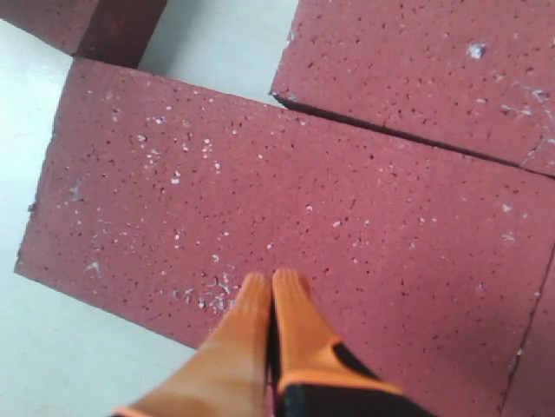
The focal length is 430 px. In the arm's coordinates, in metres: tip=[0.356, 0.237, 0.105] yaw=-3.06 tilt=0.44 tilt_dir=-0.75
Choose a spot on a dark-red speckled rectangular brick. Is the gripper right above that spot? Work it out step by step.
Dark-red speckled rectangular brick: at (178, 187)
Spot straight below the gripper: (320, 259)
Offset right in the image ≈ -0.069 m
Offset up in the image ≈ 0.029 m
Image right, in the arm's axes = (cos(yaw), sin(yaw)) = (cos(-3.06), sin(-3.06)) = (-0.997, -0.082)
Image up, in the arm's axes = (-sin(yaw), cos(yaw)) = (0.082, -0.997)
Move = offset right · image right + offset up · image up = -0.069 · (-0.997, -0.082) + 0.029 · (0.082, -0.997) = (0.071, -0.023) m
Target = tip + move = (0.356, 0.237) + (0.071, -0.023) = (0.427, 0.214) m
Length of the move = √(0.071² + (-0.023)²) = 0.075 m
Lined up (within 0.02 m)? 0.075 ≥ 0.02, so no
